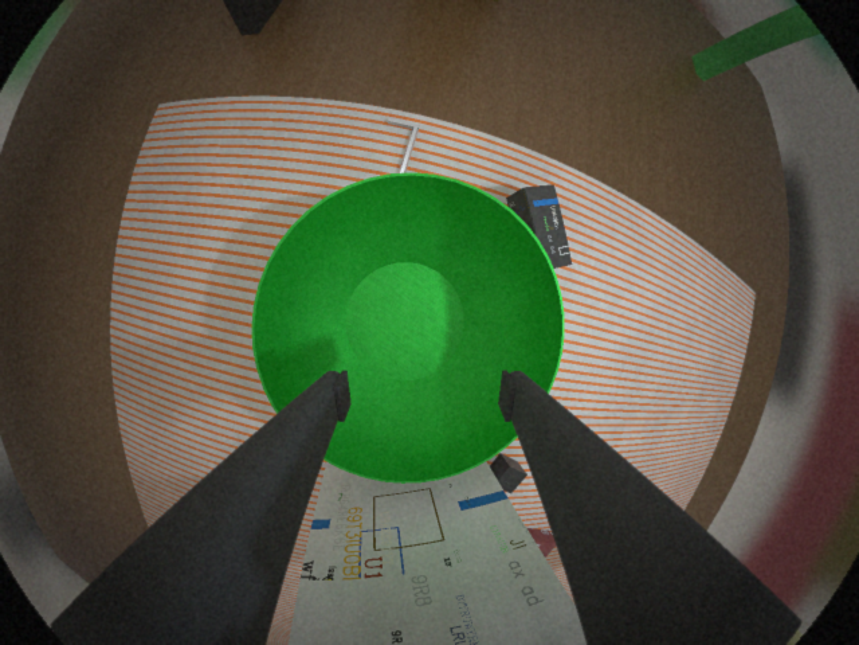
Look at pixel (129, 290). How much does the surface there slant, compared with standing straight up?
Around 90 degrees
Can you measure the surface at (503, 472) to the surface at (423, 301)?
Around 6.1 inches
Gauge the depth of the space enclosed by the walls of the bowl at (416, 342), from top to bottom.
Around 2.7 inches
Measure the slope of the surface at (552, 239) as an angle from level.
Around 0 degrees
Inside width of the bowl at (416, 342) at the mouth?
Around 6.5 inches
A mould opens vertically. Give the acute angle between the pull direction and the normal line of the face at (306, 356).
Around 54 degrees
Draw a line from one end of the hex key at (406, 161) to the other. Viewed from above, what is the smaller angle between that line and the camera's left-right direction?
Around 76 degrees
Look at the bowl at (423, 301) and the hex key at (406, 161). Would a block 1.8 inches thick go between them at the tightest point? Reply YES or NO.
NO
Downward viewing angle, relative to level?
Around 78 degrees
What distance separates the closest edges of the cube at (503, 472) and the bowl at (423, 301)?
Around 2.7 inches
